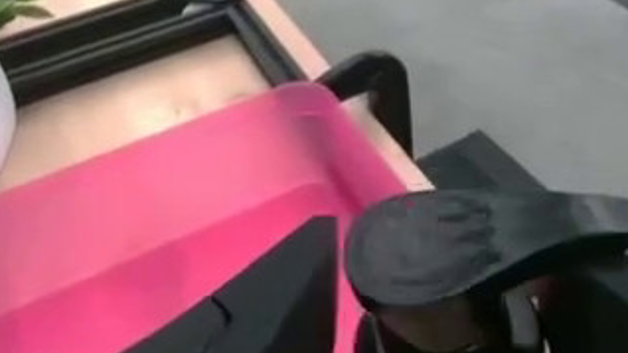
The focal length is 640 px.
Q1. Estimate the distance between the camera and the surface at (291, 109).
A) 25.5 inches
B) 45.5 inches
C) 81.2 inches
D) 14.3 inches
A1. D) 14.3 inches

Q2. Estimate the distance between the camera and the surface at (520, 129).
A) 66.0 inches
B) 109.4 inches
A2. A) 66.0 inches

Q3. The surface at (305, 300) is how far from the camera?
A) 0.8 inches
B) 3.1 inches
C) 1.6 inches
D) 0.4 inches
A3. B) 3.1 inches

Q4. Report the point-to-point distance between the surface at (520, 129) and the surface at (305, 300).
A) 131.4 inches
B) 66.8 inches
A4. B) 66.8 inches

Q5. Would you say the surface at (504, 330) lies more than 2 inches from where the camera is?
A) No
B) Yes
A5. B) Yes

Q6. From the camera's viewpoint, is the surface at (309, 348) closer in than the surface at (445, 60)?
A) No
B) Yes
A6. B) Yes

